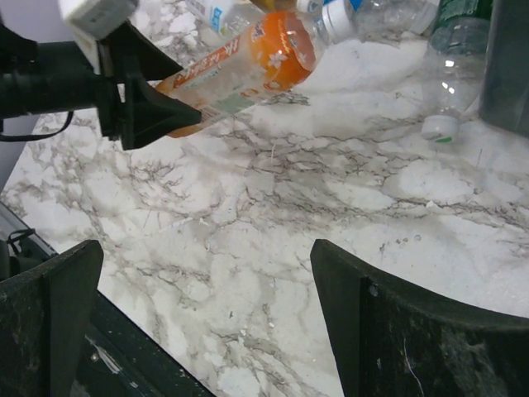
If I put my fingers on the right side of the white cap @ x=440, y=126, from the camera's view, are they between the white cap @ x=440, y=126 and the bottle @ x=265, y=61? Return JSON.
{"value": "no"}
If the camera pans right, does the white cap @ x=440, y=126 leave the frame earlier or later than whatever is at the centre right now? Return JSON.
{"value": "later"}
